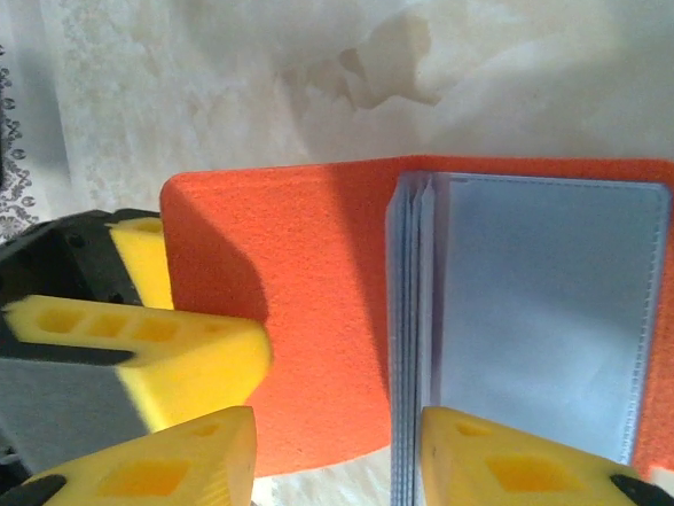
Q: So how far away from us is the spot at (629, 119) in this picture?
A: 98 mm
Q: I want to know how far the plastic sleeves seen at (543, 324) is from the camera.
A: 114 mm
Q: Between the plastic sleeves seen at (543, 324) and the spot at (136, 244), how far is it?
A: 138 mm
